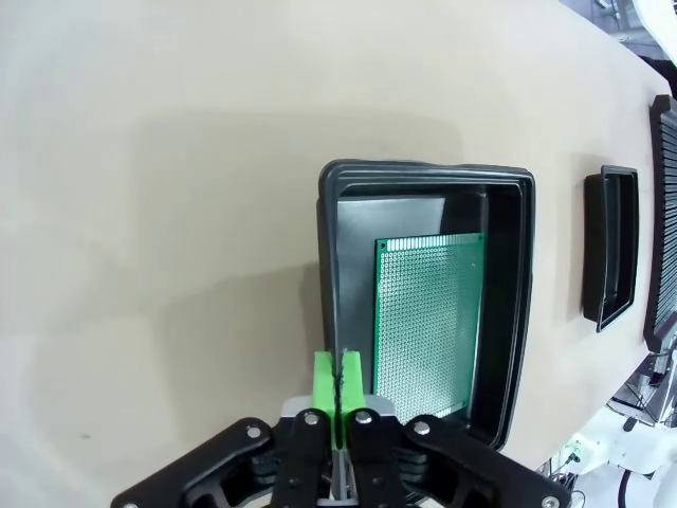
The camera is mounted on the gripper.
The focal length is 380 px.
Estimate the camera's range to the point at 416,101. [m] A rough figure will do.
about 0.24 m
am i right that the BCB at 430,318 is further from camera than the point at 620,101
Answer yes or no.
no
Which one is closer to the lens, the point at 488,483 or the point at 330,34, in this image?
the point at 488,483
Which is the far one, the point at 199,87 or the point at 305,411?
the point at 199,87
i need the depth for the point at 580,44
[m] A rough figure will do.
about 0.34 m
